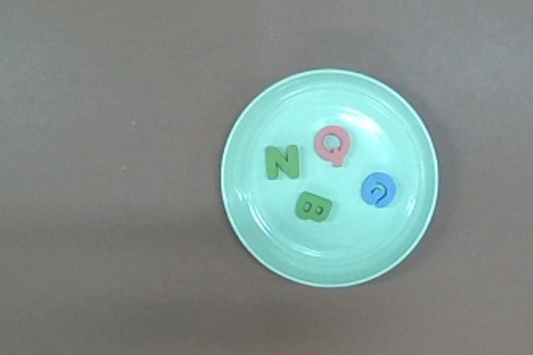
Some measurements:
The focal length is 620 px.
Tell me the width of the mint green plate in the real world.
a: 19.6 cm
b: 9.1 cm
a: 19.6 cm

For this image, determine the depth of the mint green plate.
a: 170.4 cm
b: 58.0 cm
c: 83.0 cm
d: 119.0 cm
b: 58.0 cm

